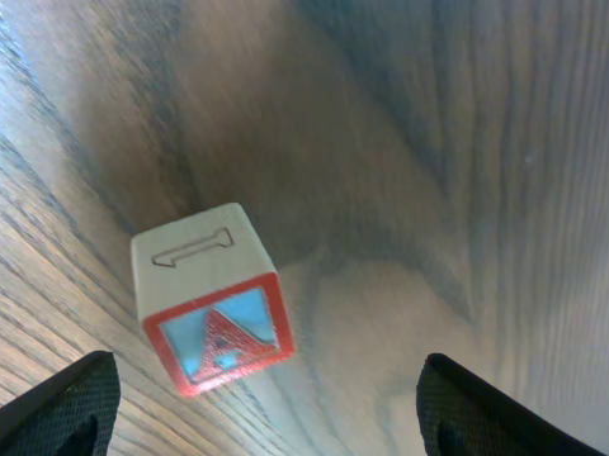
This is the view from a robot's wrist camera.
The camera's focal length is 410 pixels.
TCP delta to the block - 0.010 m left, 0.020 m up and 0.002 m back.
